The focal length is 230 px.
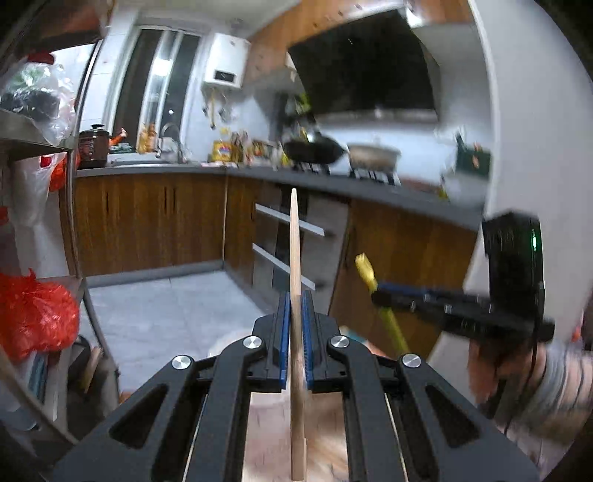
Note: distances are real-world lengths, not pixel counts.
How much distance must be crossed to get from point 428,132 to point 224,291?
1.543 meters

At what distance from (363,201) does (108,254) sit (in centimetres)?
149.5

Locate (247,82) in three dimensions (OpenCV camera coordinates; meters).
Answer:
(-0.385, -1.349, 1.543)

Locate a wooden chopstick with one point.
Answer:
(295, 241)

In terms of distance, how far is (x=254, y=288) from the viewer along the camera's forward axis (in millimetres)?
1311

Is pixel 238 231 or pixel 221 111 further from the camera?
pixel 221 111

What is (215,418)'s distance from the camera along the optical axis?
0.153 ft

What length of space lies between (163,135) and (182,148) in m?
0.229

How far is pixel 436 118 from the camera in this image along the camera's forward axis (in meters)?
0.827

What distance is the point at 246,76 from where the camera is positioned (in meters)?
1.546

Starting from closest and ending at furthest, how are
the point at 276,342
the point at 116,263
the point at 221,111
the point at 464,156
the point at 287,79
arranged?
the point at 276,342 < the point at 464,156 < the point at 116,263 < the point at 287,79 < the point at 221,111

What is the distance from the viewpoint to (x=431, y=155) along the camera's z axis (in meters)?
0.928

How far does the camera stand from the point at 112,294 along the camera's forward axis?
3.622ft

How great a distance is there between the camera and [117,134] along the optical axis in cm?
135.5

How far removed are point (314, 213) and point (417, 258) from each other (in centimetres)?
42.9

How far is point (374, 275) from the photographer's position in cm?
66.1

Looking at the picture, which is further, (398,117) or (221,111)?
(221,111)

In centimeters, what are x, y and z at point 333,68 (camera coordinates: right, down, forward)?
(23.6, -101.8, 102.4)
